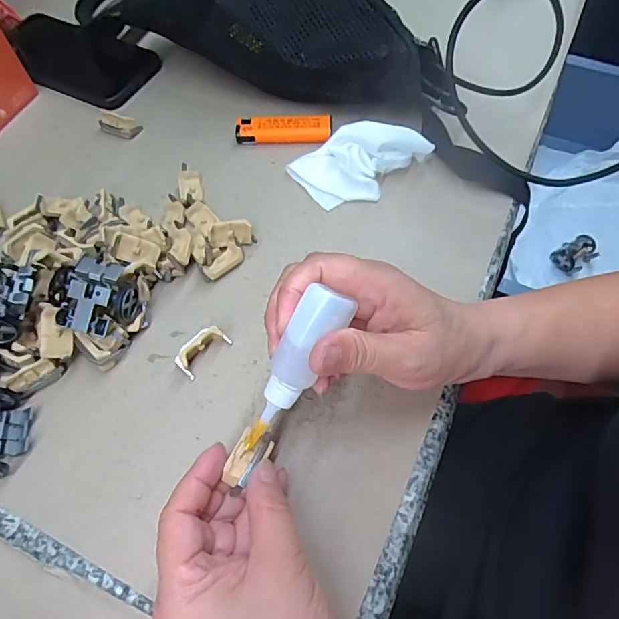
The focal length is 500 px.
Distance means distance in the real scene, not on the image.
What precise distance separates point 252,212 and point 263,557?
9.75 inches

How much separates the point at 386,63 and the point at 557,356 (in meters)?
0.255

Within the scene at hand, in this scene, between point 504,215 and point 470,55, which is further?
point 470,55

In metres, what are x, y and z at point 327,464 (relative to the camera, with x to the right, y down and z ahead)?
(0.011, 0.089, 0.285)

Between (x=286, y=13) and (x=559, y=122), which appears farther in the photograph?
(x=559, y=122)

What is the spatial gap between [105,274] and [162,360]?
6.5 cm

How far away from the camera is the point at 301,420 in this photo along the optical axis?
30.0cm

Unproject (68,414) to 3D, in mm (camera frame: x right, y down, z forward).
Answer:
(-149, 65, 306)

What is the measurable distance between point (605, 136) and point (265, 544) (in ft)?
2.579

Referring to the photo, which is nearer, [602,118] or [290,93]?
[290,93]

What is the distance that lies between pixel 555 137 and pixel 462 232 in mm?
527

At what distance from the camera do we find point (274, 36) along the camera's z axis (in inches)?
15.42

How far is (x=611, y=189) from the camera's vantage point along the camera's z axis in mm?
715

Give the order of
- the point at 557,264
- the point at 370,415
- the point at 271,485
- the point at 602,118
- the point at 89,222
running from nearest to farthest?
the point at 271,485, the point at 370,415, the point at 89,222, the point at 557,264, the point at 602,118

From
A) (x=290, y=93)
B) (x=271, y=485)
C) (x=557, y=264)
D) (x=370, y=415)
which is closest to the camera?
(x=271, y=485)

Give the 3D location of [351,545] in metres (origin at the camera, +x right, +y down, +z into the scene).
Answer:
(0.023, 0.126, 0.264)

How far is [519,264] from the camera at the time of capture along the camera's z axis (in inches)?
25.44

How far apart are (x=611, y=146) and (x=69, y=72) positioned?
2.411 ft

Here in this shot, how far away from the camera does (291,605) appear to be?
0.200m

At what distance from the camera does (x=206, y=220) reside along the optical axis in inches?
14.72

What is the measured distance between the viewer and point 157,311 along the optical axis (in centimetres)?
34.1

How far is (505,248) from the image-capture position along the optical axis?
14.19 inches

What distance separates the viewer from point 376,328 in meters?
0.249
